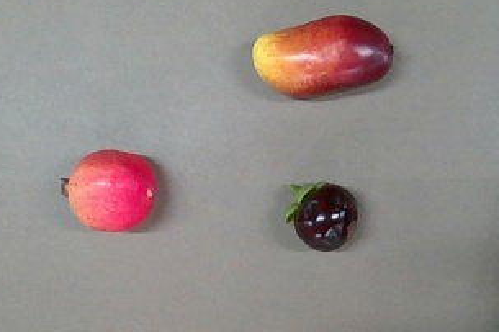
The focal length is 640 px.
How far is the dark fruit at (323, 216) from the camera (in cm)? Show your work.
Real size: about 6.1 cm
Edges: (288, 212), (355, 220)
Apparent size = sqrt((355 - 288)^2 + (220 - 212)^2) = 67 px
Distance from the camera = focal length * real size / apparent size = 640 * 6.1 / 67 = 58.3 cm
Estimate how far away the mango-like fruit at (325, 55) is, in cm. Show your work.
Real size: about 11.6 cm
Edges: (257, 73), (387, 40)
Apparent size = sqrt((387 - 257)^2 + (73 - 40)^2) = 134 px
Distance from the camera = focal length * real size / apparent size = 640 * 11.6 / 134 = 55.4 cm
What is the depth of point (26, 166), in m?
0.633
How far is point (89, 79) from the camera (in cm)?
61.6
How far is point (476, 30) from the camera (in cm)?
58.0
